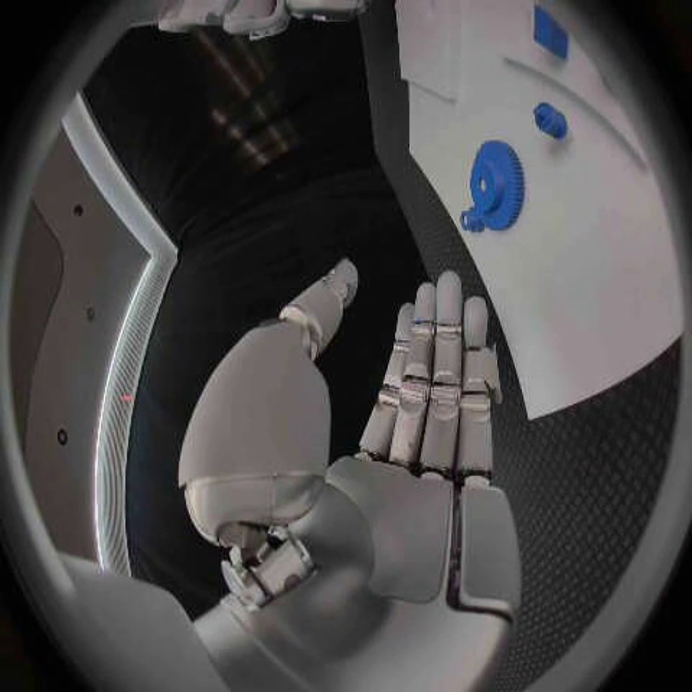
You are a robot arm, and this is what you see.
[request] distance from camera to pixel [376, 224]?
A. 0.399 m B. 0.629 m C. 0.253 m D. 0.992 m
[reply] D.
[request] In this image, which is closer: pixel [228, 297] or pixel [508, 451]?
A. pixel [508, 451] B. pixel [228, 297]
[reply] A.
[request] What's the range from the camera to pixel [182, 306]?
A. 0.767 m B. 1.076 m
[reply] B.
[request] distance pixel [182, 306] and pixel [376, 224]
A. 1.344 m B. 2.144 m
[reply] A.
